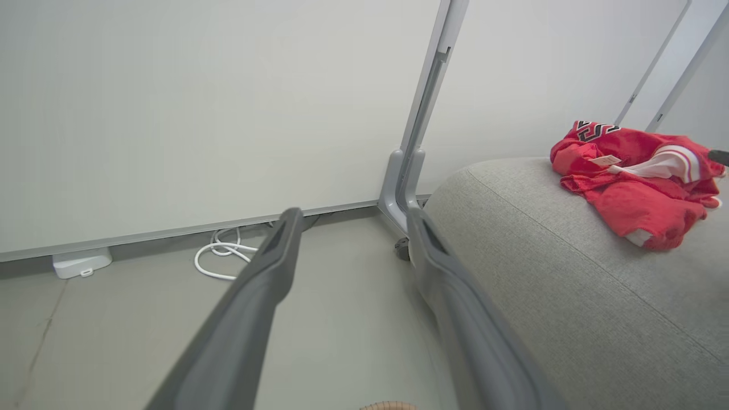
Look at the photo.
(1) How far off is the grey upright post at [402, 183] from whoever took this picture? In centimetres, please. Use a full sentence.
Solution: From where the picture was taken, the grey upright post at [402, 183] is about 82.4 centimetres away.
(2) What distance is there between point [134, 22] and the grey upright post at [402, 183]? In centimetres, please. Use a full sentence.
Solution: Point [134, 22] and the grey upright post at [402, 183] sit about 66.1 centimetres from each other.
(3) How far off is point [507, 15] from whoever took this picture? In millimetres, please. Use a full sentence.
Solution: Point [507, 15] appears at a camera distance of 646 millimetres.
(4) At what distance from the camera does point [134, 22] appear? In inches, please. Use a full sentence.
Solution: In this image, the depth of point [134, 22] is roughly 14.8 inches.
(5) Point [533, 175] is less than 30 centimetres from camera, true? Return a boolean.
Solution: false
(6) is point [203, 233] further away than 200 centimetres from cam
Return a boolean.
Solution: false
